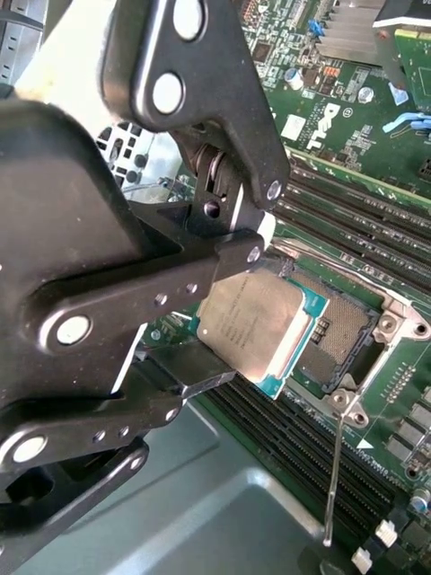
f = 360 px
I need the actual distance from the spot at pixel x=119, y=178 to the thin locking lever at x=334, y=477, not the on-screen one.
Roughly 0.27 m

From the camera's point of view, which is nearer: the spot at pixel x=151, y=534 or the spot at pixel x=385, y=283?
The spot at pixel x=151, y=534

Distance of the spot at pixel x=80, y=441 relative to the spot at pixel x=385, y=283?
Roughly 0.16 m

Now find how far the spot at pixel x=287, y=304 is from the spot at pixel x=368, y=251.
Roughly 0.08 m

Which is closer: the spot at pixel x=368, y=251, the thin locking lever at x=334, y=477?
The thin locking lever at x=334, y=477

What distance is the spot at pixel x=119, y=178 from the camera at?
Roughly 0.31 m

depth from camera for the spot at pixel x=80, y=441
Roughly 0.08 m

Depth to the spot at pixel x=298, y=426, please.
Roughly 0.20 m

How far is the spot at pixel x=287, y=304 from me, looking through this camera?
Roughly 0.13 m

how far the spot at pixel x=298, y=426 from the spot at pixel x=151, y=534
Roughly 0.09 m

